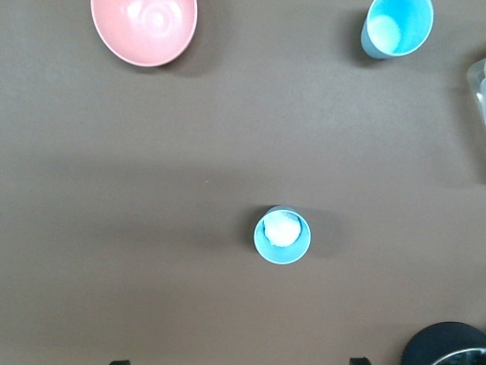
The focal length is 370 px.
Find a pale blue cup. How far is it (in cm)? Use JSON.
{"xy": [399, 23], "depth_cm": 49.2}
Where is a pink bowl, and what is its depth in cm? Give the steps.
Location: (147, 31)
Edges: (98, 32), (193, 32)
Size in pixels = 193 − 98 = 95 px
True size ≈ 12.1 cm
Depth = focal length × true size / size in pixels = 370 × 12.1 / 95 = 47.1 cm
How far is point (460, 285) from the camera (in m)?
0.59
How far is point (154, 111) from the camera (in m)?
0.54
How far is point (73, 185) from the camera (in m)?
0.57
